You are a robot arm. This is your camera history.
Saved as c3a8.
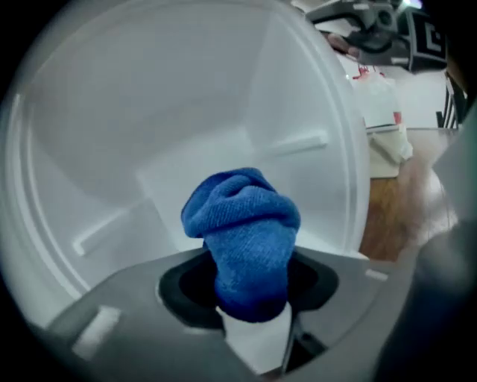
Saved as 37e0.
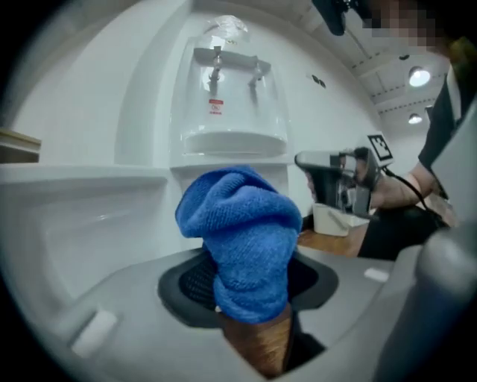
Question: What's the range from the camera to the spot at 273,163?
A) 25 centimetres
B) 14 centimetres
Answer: A

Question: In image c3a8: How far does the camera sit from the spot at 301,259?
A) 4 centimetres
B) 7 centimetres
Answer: B

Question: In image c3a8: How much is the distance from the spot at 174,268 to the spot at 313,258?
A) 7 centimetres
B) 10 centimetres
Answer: B

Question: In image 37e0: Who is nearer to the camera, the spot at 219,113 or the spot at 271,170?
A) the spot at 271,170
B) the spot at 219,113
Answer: B

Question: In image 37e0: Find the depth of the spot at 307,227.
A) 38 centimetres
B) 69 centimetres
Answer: B

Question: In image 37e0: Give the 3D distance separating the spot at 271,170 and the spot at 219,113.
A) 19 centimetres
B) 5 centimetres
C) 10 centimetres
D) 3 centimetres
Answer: A

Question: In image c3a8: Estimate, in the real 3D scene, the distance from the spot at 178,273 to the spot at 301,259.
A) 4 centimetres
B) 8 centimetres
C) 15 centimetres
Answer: B

